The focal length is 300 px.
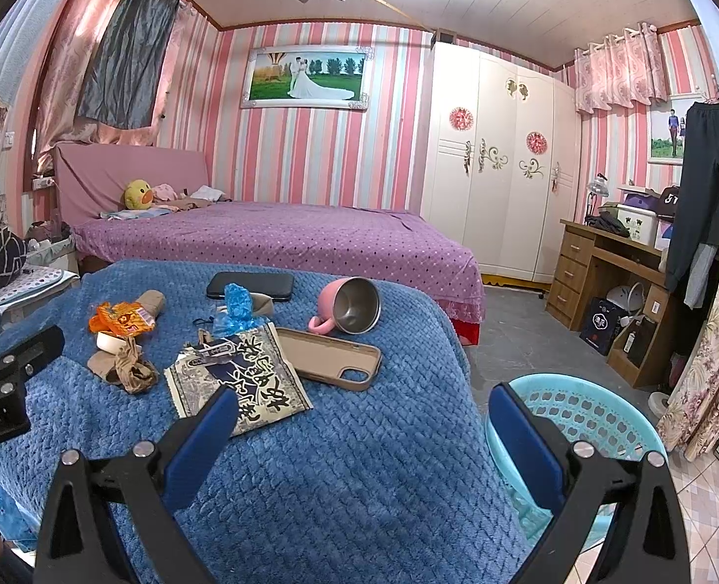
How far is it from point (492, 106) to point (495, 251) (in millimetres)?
1314

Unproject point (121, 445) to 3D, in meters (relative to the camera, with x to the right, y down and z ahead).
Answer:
(-0.204, 0.130, 0.175)

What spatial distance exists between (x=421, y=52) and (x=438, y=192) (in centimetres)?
169.1

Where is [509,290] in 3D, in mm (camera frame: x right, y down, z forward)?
(1324, -14, 2469)

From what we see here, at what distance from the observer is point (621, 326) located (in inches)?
52.67

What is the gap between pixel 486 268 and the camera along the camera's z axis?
2553 millimetres

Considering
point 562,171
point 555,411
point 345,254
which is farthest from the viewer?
point 562,171

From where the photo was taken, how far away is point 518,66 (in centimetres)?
192.6

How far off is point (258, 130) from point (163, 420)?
3203mm

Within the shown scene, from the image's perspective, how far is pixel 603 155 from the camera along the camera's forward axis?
1872mm

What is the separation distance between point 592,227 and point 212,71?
388.5 centimetres

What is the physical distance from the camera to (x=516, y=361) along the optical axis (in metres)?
1.346

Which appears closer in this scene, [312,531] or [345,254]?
[312,531]

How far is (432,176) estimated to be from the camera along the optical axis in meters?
2.308

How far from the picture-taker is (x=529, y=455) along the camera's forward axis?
0.235ft

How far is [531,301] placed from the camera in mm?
2266

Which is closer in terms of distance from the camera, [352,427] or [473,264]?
[352,427]

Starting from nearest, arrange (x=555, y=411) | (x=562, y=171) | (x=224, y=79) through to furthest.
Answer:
1. (x=555, y=411)
2. (x=562, y=171)
3. (x=224, y=79)

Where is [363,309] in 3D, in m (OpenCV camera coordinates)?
(0.007, 0.026, 0.449)

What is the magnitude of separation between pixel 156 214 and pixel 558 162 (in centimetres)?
333.3

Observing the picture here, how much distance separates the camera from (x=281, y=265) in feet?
3.735

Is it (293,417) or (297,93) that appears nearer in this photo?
(293,417)

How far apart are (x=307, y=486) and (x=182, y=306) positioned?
376mm
